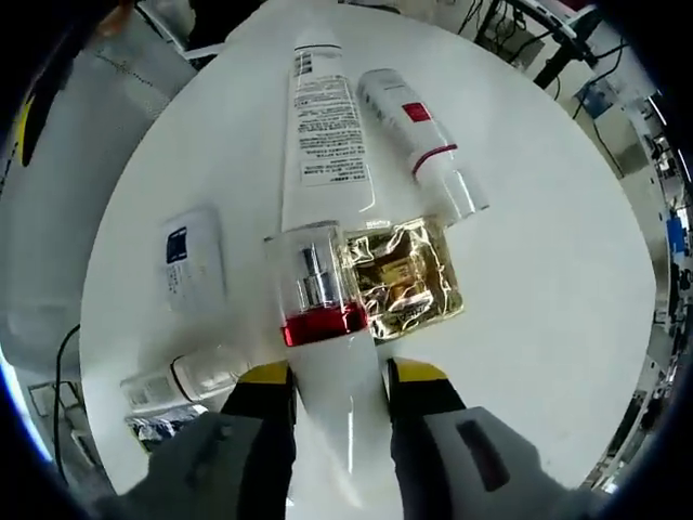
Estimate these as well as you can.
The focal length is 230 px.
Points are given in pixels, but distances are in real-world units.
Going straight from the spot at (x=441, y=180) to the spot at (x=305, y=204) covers 3.0 inches.
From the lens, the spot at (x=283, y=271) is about 4.1 inches away.
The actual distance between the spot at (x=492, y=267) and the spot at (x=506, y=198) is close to 2.2 inches.
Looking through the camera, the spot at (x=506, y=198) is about 5.4 inches away.
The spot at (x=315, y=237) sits 4.2 inches from the camera.
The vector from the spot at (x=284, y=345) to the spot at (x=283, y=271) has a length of 1.9 inches.
